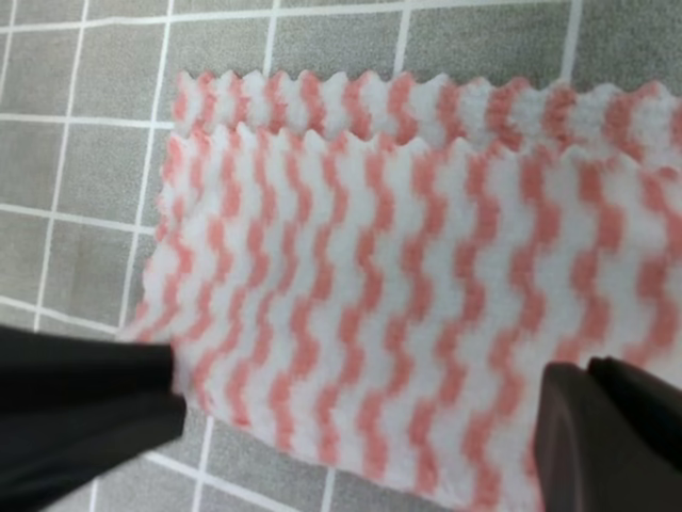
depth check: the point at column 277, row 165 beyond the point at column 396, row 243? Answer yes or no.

Yes.

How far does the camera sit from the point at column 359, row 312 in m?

0.167 m.

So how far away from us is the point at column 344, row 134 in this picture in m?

0.195 m.

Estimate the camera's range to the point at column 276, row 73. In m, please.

0.212 m.

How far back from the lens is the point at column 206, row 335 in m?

0.201 m.

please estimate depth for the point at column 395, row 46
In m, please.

0.191 m.

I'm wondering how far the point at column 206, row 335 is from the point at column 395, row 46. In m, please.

0.104 m.

